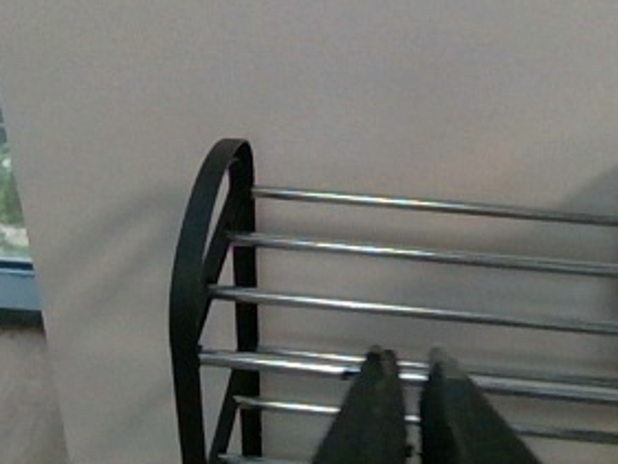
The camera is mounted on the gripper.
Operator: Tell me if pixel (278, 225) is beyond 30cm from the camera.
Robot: yes
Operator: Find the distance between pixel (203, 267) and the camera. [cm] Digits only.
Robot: 47.1
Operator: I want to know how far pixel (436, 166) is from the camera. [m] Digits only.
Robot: 0.613
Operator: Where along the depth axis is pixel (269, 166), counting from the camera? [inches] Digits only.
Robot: 24.9
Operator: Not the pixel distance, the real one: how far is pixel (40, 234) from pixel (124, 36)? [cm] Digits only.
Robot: 19.2
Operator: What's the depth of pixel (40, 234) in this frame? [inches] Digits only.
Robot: 27.5
